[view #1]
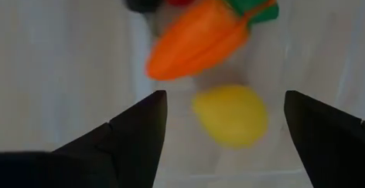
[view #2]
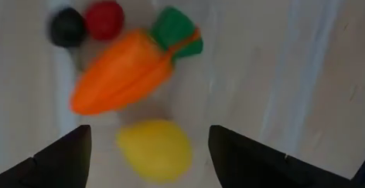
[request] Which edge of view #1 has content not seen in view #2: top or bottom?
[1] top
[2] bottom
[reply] 2
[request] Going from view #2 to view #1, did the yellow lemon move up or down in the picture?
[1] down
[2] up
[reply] 2
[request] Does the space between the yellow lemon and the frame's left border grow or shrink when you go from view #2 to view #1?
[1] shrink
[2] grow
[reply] 2
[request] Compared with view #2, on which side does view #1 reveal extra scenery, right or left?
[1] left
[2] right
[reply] 1
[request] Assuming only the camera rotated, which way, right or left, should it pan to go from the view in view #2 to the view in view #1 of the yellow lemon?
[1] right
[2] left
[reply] 2
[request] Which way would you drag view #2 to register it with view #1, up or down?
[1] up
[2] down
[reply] 1
